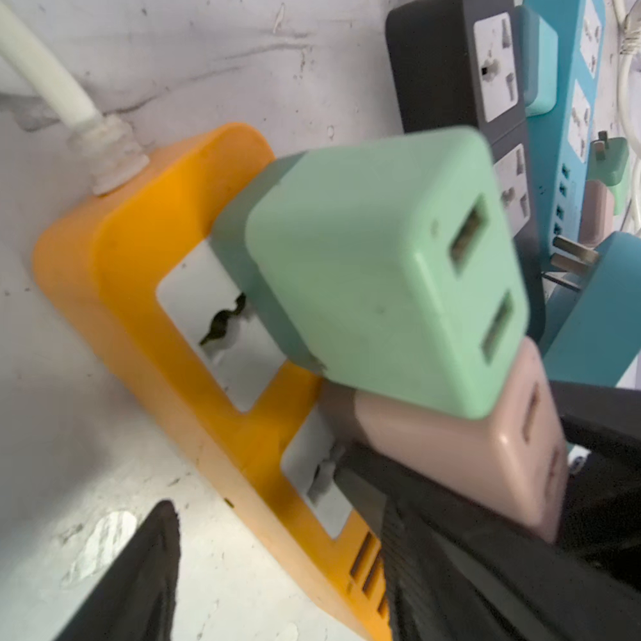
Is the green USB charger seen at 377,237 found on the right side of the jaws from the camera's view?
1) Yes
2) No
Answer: 1
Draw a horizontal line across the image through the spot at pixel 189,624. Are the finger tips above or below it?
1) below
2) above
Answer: 2
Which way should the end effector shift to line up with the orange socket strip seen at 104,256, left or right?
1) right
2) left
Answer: 2
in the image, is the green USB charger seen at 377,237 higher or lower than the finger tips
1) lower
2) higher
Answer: 2
